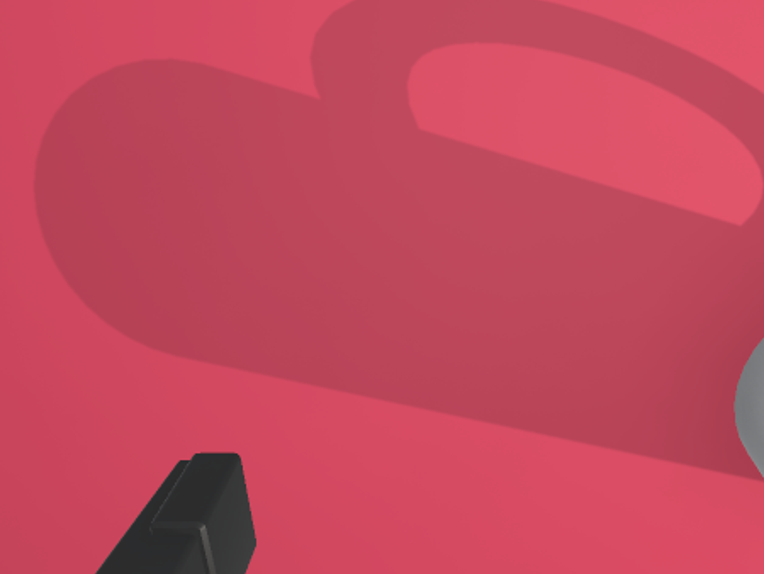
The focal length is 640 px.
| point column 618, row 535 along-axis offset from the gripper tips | 10.5 cm |
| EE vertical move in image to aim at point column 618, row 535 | Down |
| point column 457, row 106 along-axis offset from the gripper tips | 10.6 cm |
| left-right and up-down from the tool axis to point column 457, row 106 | 1.2 cm to the left / 4.2 cm up |
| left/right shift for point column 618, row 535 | 4.6 cm to the right |
